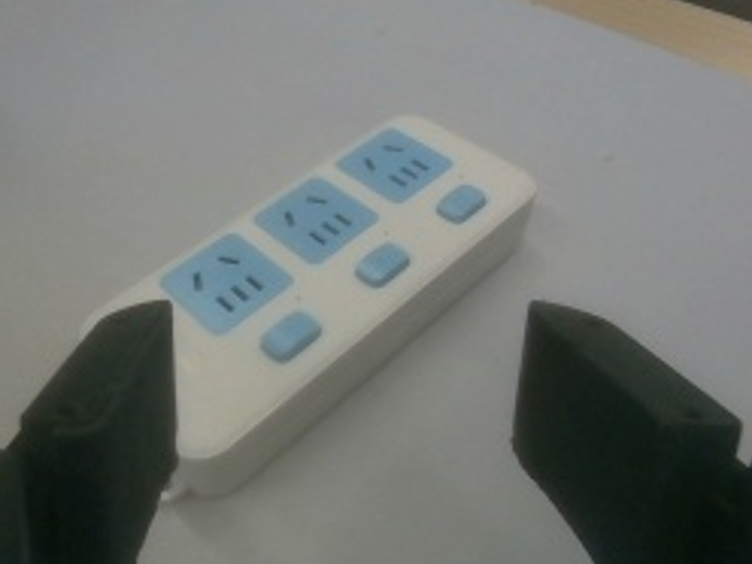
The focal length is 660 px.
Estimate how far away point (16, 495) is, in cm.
6.4
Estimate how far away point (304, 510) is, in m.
0.203
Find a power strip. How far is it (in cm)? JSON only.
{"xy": [316, 283], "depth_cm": 22.1}
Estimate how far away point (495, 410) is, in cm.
22.1
